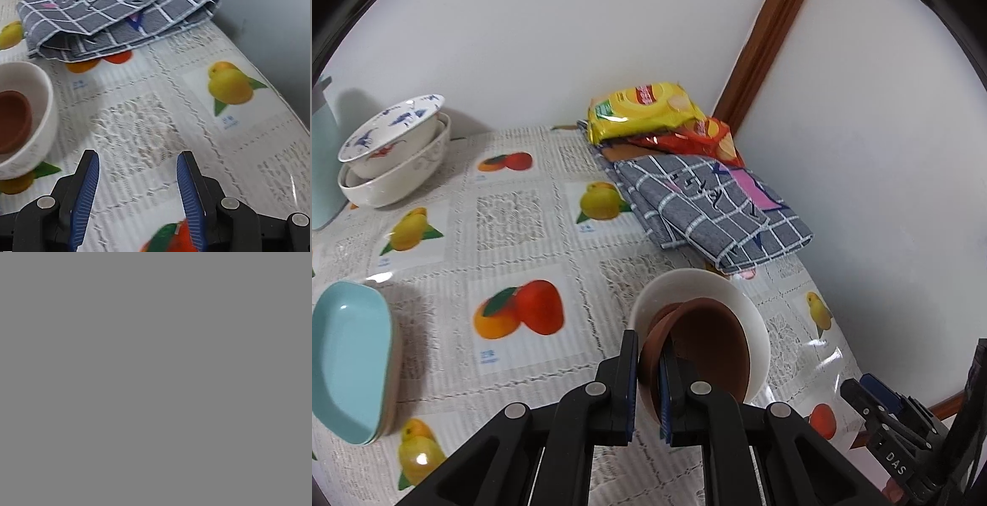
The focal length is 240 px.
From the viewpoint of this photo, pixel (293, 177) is 20 cm away.
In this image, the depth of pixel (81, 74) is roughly 27 cm.
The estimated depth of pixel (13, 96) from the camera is 21 cm.
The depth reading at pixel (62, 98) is 26 cm.
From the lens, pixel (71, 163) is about 22 cm away.
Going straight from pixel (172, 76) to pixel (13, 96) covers 17 cm.
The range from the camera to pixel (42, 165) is 22 cm.
